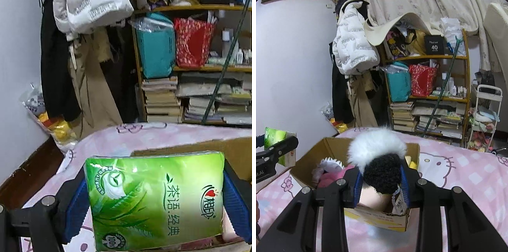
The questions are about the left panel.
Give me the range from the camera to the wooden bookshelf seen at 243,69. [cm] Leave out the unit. 83.2
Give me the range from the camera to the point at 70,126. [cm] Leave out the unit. 107.4
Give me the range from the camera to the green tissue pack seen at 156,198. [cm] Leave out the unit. 8.9
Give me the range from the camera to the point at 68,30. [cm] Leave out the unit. 77.0
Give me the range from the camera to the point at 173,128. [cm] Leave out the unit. 50.0
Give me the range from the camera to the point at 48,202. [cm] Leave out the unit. 7.9
